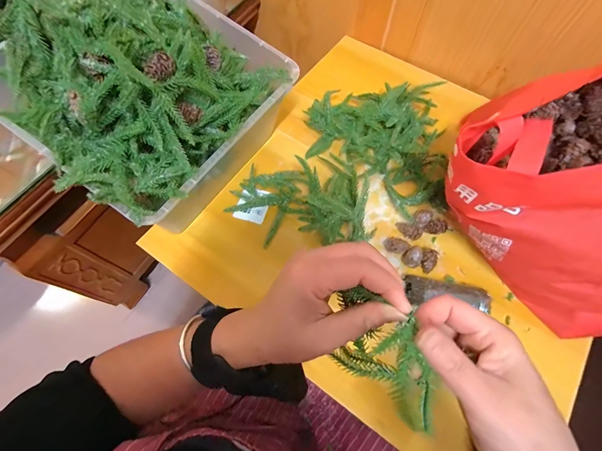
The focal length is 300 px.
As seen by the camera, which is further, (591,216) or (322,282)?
(591,216)

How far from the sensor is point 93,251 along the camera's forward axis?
667mm

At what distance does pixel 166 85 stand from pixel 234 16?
507 millimetres

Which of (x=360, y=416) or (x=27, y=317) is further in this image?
(x=27, y=317)

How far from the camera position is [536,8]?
46.3 cm

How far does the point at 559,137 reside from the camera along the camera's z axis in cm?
42.7

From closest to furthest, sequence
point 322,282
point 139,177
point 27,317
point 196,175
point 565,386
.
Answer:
point 322,282 → point 139,177 → point 196,175 → point 565,386 → point 27,317

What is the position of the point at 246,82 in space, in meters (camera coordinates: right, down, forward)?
(-0.074, -0.193, 0.406)

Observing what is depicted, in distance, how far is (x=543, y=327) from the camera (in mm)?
412

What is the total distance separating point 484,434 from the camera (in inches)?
6.50

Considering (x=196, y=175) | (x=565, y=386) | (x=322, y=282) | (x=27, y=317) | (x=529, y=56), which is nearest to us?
(x=322, y=282)

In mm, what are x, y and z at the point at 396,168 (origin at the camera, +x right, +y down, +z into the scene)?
(160, -95, 508)

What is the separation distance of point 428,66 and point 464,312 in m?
0.60

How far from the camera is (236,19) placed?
688 millimetres

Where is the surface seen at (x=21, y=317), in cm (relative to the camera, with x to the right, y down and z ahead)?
(-97.0, 32.1, 104.9)

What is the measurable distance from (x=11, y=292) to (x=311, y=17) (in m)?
1.27

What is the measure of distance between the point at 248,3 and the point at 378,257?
2.432 feet

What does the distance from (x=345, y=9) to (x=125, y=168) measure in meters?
0.64

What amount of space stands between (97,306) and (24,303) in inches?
8.58

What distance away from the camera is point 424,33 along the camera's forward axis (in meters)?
0.58

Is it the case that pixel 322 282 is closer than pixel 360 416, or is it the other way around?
pixel 322 282

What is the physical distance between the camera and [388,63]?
617 mm

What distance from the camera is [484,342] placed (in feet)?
0.61
